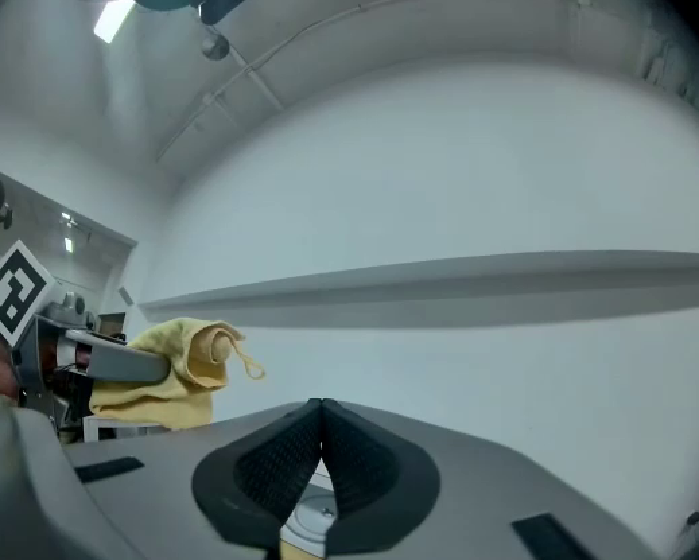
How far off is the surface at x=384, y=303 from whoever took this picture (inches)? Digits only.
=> 27.6
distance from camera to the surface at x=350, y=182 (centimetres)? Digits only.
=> 75.7
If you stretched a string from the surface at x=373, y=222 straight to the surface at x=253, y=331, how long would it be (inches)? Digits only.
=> 27.6
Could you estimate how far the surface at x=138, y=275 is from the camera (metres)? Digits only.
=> 1.403
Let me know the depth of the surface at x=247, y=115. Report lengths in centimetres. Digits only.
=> 146.1
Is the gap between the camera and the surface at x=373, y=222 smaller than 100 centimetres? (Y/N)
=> Y
